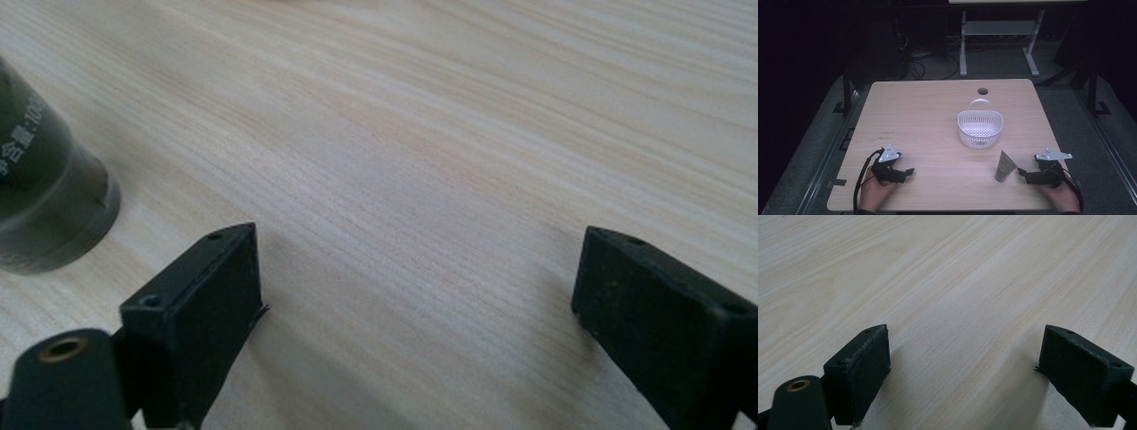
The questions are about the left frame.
Q: How far into the scene is the grey tube at pixel (x=42, y=193), counting from the camera? A rough figure will do.
A: Approximately 0.09 meters.
Q: How far into the scene is the spot at (x=503, y=233), counting from the camera? A rough figure will do.
A: Approximately 0.11 meters.
Q: How far into the scene is the spot at (x=654, y=158), counting from the camera? A rough figure will do.
A: Approximately 0.12 meters.
Q: How far into the scene is the spot at (x=417, y=165), counting from the camera? A rough figure will do.
A: Approximately 0.12 meters.
Q: How far into the scene is the spot at (x=243, y=405), counting from the camera? A rough figure will do.
A: Approximately 0.09 meters.
Q: How far into the scene is the spot at (x=559, y=347), counting from the camera? A rough figure will do.
A: Approximately 0.10 meters.
